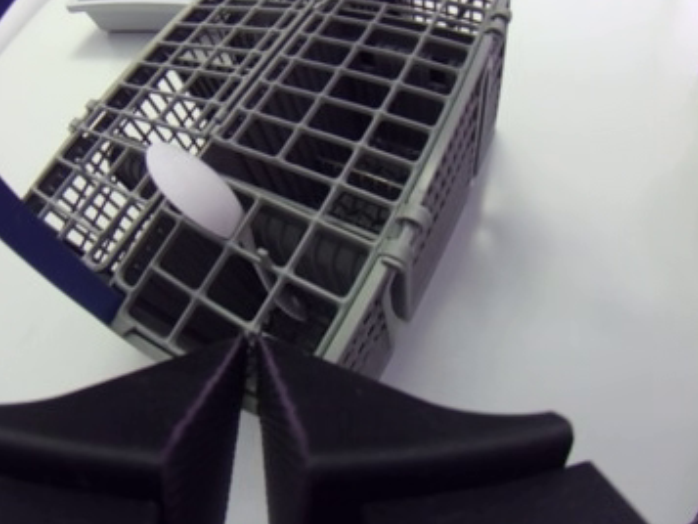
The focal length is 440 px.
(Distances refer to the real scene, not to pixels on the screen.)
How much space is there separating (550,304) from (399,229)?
0.431 ft

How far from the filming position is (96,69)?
1.238ft

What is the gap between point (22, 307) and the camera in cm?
26.9

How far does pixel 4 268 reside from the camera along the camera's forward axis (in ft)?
0.94

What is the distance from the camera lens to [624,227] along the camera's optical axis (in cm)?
23.3

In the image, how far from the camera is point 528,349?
0.22 metres

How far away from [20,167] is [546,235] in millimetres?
447

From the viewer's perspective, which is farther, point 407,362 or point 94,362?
point 94,362

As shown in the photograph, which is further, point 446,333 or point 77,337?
point 77,337

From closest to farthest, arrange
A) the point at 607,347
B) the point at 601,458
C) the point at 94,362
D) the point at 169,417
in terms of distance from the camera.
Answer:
the point at 169,417 → the point at 601,458 → the point at 607,347 → the point at 94,362

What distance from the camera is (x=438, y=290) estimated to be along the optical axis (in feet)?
0.78

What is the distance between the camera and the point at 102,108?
166 mm

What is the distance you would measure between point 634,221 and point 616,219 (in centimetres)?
1.3

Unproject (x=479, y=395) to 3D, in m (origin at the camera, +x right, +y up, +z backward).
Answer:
(0.068, -0.067, -0.211)

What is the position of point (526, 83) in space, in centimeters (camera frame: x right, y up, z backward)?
(13.4, 12.4, -28.5)

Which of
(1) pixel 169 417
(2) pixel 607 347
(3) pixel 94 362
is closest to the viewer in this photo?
(1) pixel 169 417

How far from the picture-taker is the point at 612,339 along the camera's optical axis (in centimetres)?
21.0

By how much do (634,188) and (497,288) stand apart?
0.12 metres

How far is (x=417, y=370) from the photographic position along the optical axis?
0.22m

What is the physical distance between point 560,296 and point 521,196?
0.06 m

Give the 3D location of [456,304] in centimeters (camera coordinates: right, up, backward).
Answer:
(5.8, -2.3, -23.2)

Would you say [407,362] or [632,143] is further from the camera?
[632,143]

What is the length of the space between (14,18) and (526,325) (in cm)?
79.3
